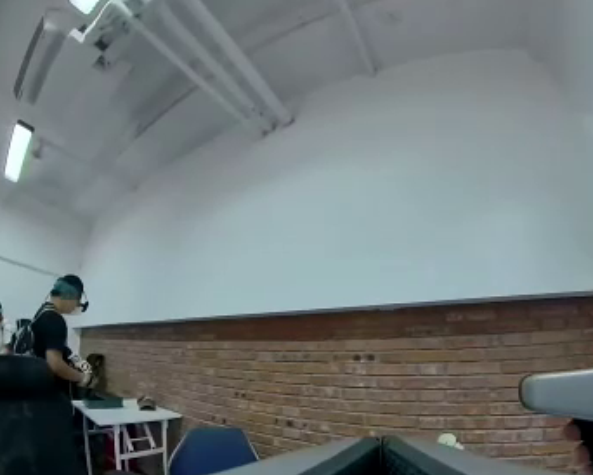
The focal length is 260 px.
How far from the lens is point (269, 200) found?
195.3 cm

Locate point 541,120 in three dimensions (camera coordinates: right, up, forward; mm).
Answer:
(1307, 788, 1098)

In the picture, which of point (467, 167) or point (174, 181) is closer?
point (467, 167)

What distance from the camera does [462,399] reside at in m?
0.88

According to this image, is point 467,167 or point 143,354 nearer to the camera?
point 467,167

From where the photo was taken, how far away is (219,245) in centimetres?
207.9

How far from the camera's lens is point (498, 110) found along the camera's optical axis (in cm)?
128.0

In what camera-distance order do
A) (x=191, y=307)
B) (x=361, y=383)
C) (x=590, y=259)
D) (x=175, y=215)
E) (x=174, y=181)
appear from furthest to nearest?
(x=174, y=181) → (x=175, y=215) → (x=191, y=307) → (x=361, y=383) → (x=590, y=259)

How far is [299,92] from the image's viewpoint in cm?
240.3

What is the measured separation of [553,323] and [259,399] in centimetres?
174.6

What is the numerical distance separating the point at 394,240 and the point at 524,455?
4.077 ft

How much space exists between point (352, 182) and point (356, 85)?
1015mm

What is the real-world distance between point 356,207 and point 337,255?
0.30 meters

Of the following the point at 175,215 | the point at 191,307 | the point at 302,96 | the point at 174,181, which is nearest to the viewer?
the point at 191,307

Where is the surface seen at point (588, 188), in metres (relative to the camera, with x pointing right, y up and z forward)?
(1.353, 0.359, 0.812)

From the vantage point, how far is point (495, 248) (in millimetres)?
975

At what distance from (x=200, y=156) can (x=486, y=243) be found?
2845mm

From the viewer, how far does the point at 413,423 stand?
0.95 m

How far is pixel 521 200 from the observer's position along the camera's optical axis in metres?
0.99

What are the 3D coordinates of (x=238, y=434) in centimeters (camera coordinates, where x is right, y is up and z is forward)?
(-40.2, -107.6, 127.3)

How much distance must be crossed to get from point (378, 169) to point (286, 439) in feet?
5.59

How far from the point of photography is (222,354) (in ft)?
6.00
